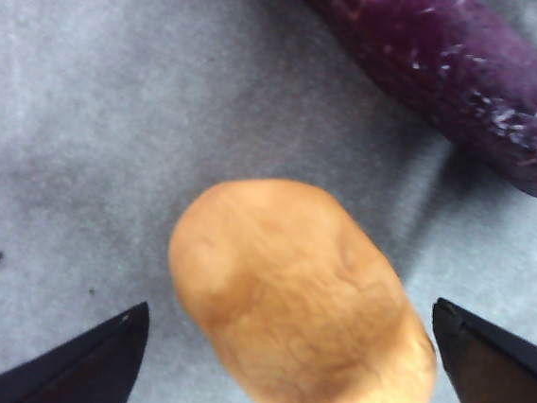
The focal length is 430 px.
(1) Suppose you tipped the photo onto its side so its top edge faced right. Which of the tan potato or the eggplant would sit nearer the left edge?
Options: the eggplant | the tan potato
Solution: the tan potato
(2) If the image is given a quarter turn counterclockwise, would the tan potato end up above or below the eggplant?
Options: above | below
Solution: below
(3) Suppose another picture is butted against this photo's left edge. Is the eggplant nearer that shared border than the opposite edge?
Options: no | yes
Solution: no
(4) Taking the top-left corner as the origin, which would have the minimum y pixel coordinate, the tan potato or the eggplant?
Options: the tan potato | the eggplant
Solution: the eggplant
